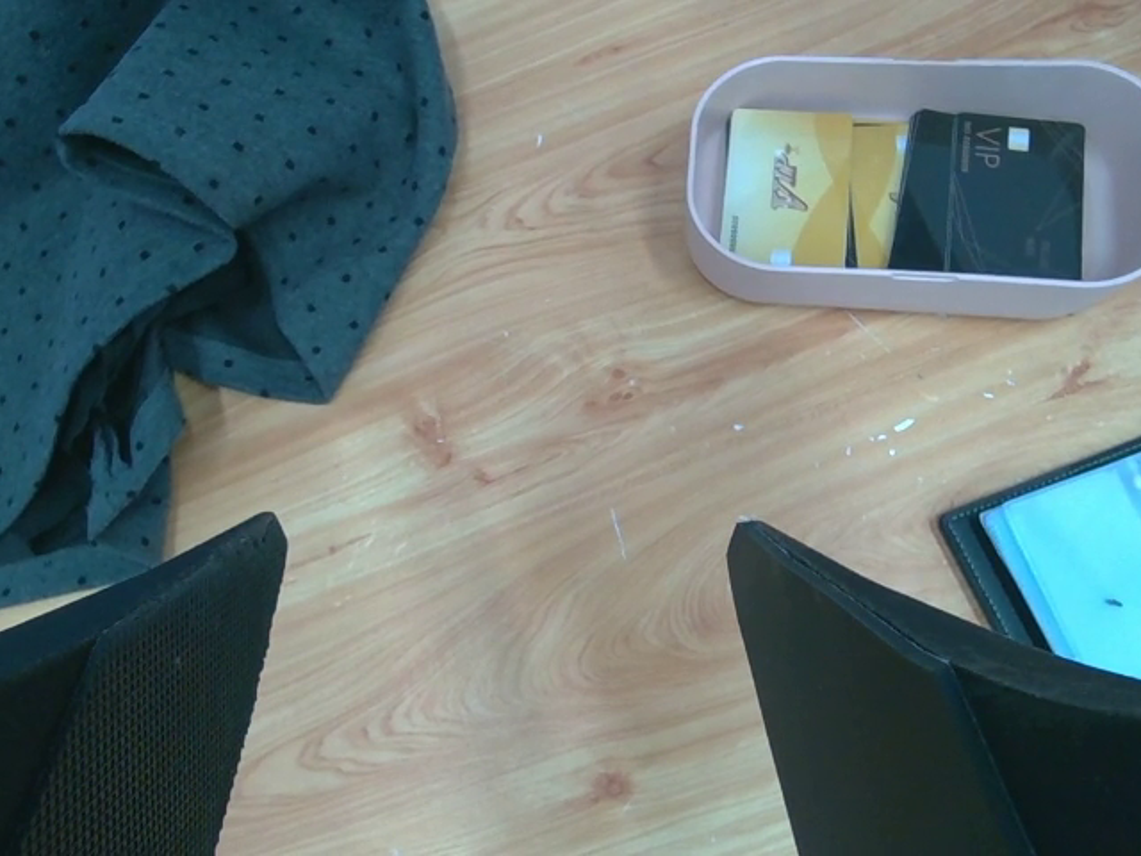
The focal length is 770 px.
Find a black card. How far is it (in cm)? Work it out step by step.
Location: (992, 195)
Edge pixels: (902, 189), (1081, 200)
Span in the image = √((1081 − 902)² + (200 − 189)²) = 179 px
Physical span ≈ 7.4 cm
Depth = focal length × physical span ÷ span in the image = 770 × 7.4 ÷ 179 = 31.8 cm
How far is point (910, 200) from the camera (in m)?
0.339
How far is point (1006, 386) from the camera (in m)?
0.330
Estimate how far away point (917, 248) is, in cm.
33.3
